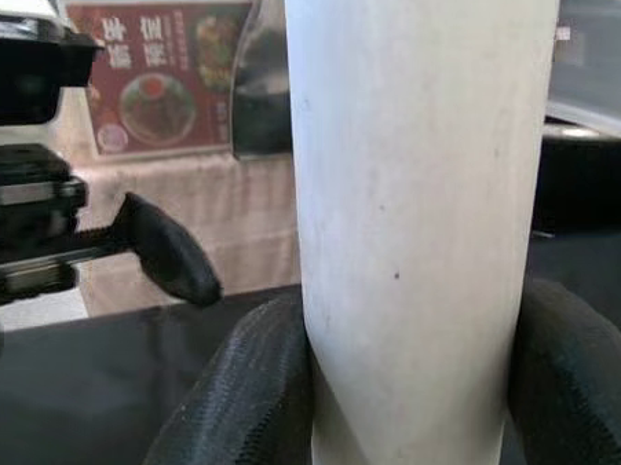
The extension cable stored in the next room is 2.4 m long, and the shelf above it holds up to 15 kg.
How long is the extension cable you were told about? The extension cable is 2.4 m long.
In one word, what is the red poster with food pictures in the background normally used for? Advertising
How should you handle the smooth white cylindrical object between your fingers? Hold it steadily without squeezing hard.
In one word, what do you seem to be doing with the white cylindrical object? Gripping
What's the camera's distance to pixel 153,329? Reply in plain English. Pixel 153,329 sits about 39.4 centimeters away.
